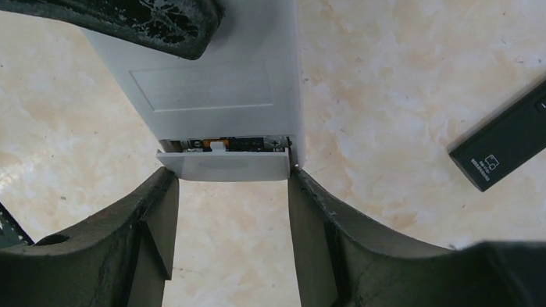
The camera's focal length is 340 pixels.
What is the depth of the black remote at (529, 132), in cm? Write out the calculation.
Actual size ≈ 3.7 cm
Opposite edges: (510, 106), (542, 149)
Size in the image = sqrt((542 - 510)^2 + (149 - 106)^2) = 54 px
Distance from the camera = focal length * actual size / size in the image = 340 * 3.7 / 54 = 23.3 cm
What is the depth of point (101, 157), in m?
0.263
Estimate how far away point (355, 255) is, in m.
0.062
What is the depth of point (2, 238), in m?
0.285
